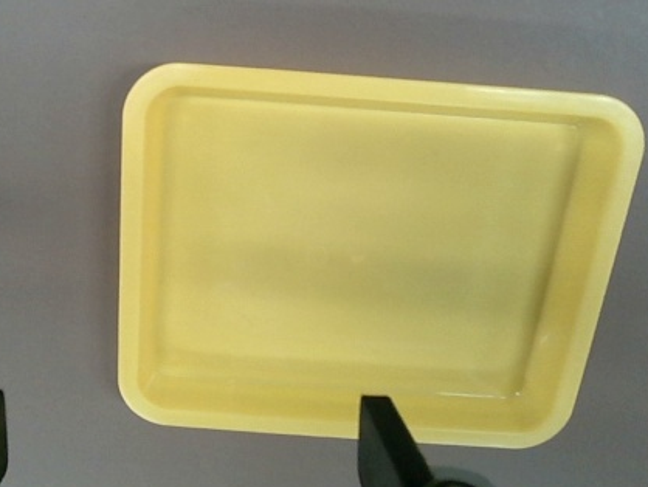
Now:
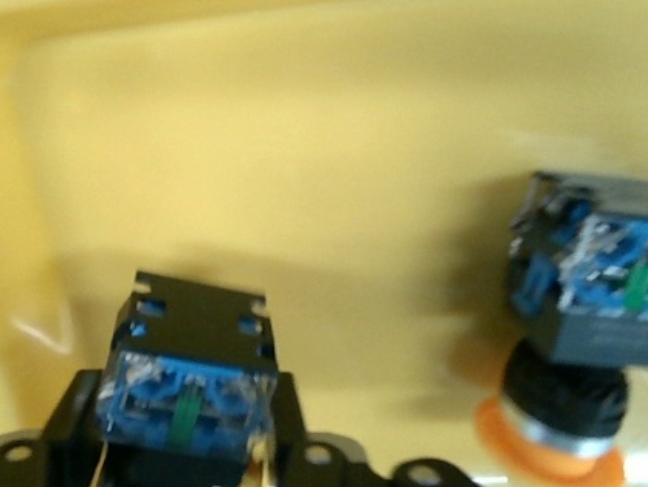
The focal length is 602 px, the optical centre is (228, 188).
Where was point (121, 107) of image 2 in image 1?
[205, 120]
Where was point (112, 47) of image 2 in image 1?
[207, 98]
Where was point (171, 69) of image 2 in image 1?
[226, 110]
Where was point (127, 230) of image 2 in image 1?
[195, 168]
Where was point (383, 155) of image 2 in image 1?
[297, 157]
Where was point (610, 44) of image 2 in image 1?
[381, 131]
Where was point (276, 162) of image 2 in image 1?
[257, 152]
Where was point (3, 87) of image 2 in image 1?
[167, 104]
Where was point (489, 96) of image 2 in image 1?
[337, 142]
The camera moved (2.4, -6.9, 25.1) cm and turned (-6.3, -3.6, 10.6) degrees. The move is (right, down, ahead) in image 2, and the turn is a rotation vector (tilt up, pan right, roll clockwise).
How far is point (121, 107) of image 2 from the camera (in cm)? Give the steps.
Same point in image 1: (205, 120)
Lens distortion: small
Without the rotation = (205, 120) rotated by (6.3, 3.6, -10.6) degrees = (224, 54)
Shift in x = 224 - 121 = 103 px
Pixels from centre = 224 - 228 = -4 px
Depth = (focal length * move right - pixels from centre * move ahead) / shift = (602 * 2.4 - (-4) * 25.1) / 103 = (1444.8 - (-100.4)) / 103 = 1545.2 / 103 = 15.0 cm
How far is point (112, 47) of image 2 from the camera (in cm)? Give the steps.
Same point in image 1: (207, 98)
Lens distortion: small
Without the rotation = (207, 98) rotated by (6.3, 3.6, -10.6) degrees = (222, 31)
Shift in x = 222 - 112 = 110 px
Pixels from centre = 222 - 228 = -6 px
Depth = (focal length * move right - pixels from centre * move ahead) / shift = (602 * 2.4 - (-6) * 25.1) / 110 = (1444.8 - (-150.6)) / 110 = 1595.4 / 110 = 14.5 cm
